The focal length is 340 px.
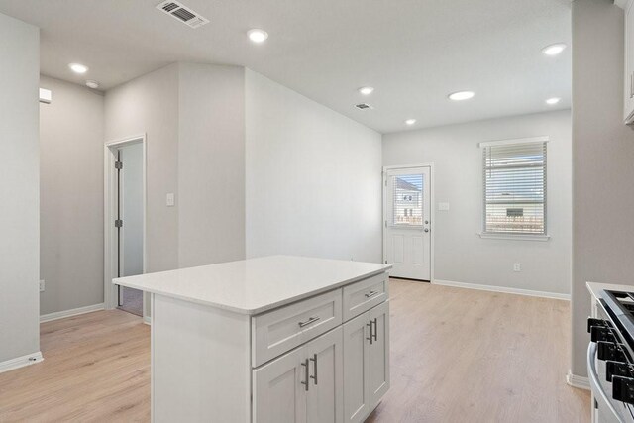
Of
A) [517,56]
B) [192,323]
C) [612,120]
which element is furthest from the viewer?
[517,56]

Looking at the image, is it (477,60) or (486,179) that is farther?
(486,179)

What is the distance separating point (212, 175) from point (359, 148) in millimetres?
2846

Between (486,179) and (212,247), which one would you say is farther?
(486,179)

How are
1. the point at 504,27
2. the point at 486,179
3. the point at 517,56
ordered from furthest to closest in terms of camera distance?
the point at 486,179 → the point at 517,56 → the point at 504,27

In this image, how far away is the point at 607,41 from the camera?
2.27 meters

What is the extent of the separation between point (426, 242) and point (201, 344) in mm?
5099

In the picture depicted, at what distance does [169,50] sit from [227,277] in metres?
2.50

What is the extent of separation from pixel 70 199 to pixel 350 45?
11.7ft

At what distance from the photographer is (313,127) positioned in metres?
4.54

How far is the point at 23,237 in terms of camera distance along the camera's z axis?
106 inches

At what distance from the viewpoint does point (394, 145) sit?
6.26 meters

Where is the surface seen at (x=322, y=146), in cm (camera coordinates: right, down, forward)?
(8, -90, 471)

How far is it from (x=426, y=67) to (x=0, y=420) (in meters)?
4.25

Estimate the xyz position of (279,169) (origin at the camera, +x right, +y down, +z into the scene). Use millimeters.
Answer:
(-428, -479, 3930)

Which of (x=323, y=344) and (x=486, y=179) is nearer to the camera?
(x=323, y=344)

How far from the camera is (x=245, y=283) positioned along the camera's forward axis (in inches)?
62.4

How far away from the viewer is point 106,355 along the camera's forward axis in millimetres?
2889

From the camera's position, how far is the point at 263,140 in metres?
3.70

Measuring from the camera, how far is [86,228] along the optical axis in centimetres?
412

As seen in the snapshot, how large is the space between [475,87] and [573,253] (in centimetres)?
237

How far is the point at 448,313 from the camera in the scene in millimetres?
4094

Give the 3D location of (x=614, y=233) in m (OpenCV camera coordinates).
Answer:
(1.97, 0.14, 2.26)
